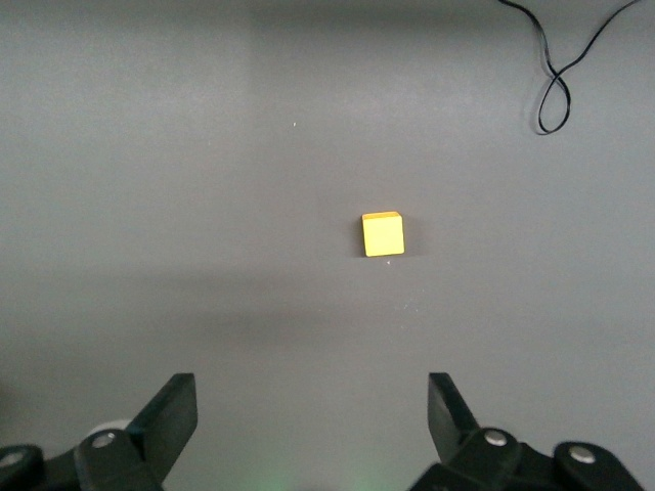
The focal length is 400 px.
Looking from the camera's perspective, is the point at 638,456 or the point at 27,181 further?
the point at 638,456

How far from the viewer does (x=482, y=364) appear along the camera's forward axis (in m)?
0.609

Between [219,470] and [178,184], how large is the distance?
47.9 centimetres

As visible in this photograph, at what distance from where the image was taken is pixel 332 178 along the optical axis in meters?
0.555

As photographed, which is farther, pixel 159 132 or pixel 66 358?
pixel 66 358

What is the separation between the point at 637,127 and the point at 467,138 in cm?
22.7

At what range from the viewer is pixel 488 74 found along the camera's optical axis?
1.702 ft

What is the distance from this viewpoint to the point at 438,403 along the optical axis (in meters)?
0.133

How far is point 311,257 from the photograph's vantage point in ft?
1.904

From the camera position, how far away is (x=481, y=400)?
623 millimetres

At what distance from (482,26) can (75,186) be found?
1.976ft

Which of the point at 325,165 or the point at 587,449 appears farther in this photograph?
the point at 325,165

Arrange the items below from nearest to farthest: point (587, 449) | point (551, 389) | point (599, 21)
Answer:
point (587, 449) < point (599, 21) < point (551, 389)

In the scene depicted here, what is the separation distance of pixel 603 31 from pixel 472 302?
39.4 cm

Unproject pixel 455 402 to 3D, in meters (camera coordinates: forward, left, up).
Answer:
(0.125, -0.040, -0.049)

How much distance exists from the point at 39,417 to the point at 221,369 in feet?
1.072

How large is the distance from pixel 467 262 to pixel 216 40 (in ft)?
1.513

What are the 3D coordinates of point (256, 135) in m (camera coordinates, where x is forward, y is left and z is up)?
(0.545, 0.102, 0.154)

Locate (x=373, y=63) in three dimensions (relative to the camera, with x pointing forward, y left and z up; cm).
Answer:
(52.1, -5.7, 24.2)

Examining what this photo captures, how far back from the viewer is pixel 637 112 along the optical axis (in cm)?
52.3

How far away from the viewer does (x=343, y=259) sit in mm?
580

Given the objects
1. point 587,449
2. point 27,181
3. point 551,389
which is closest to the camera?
point 587,449

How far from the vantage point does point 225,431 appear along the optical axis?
649 millimetres
